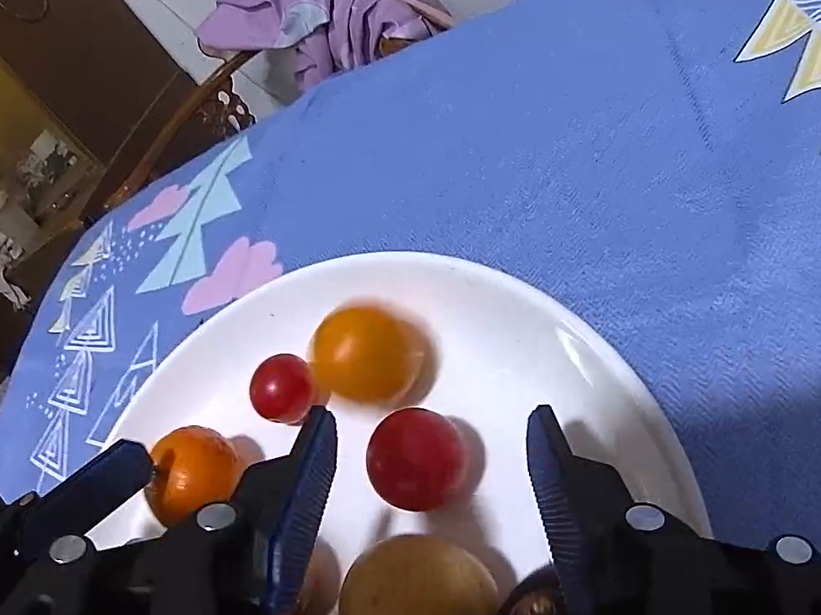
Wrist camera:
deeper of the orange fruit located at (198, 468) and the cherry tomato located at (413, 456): orange fruit
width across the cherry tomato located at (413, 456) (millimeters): 30
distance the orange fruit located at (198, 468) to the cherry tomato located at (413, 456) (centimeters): 8.4
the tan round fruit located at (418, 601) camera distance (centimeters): 10.9
